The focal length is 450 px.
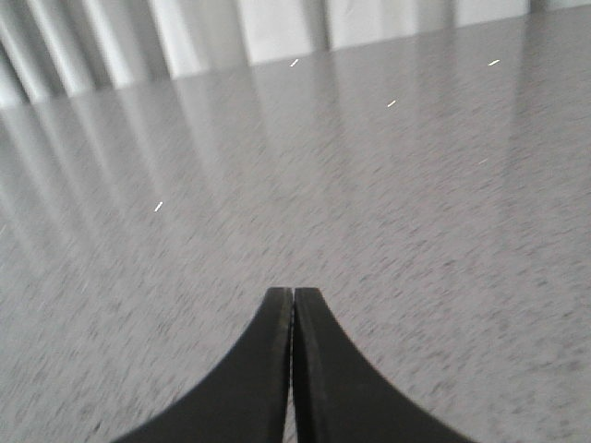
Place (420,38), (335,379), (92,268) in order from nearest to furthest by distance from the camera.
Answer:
(335,379), (92,268), (420,38)

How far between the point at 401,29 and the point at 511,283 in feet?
1.801

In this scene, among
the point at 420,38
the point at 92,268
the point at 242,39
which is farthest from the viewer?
the point at 242,39

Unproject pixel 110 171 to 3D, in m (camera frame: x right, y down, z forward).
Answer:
(-0.185, -0.040, 0.463)

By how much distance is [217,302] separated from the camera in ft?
0.855

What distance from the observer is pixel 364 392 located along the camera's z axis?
7.0 centimetres

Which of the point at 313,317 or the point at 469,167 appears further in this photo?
the point at 469,167

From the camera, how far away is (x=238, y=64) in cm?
75.1

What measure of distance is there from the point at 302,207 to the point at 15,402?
20.2 cm

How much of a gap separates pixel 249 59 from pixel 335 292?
1.908 feet

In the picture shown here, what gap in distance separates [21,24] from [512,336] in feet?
2.793

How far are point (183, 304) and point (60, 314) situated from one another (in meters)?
0.080

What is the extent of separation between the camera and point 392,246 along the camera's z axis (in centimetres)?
26.9

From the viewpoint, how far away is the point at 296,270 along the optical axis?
26.9 cm

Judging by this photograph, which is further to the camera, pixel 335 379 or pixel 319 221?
pixel 319 221

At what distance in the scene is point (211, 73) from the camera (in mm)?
724

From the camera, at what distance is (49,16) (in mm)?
733

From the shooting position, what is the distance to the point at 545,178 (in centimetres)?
29.6

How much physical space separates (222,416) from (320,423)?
0.52 inches

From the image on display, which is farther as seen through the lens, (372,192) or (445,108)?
(445,108)

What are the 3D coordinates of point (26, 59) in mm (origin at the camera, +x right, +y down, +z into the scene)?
(-451, -256, 778)

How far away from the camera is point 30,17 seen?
75.0 cm

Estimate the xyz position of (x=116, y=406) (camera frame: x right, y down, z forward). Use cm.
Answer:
(-8.2, 9.1, 21.4)
